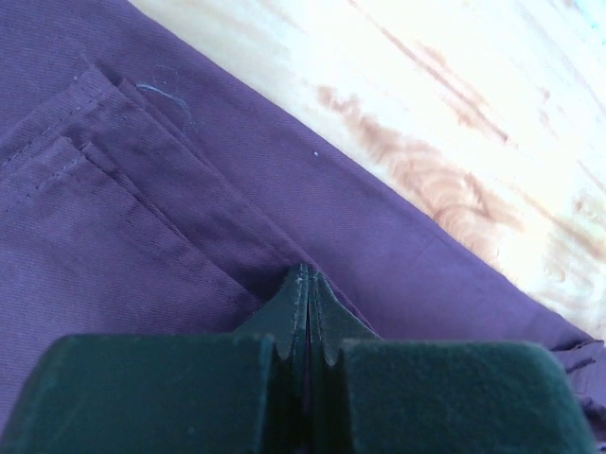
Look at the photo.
Q: Depth order question: does the point at (38,346) come after the point at (385,105) going away from the camera?
A: No.
Q: Between the point at (193,54) and the point at (335,174), how far is it, in mm?
A: 67
Q: closer one? the point at (8,286) / the point at (414,77)
A: point at (8,286)
Q: The point at (362,254) is it farther from camera than the point at (193,54)?
A: Yes.
Q: Tell me the distance from the viewpoint to the point at (335,174). Use mm.
A: 150
Q: The point at (8,286) from the point at (362,254), distance, in mm?
A: 124
Q: how far away is the point at (414,77) from the point at (385,105)
Use mm.
A: 21
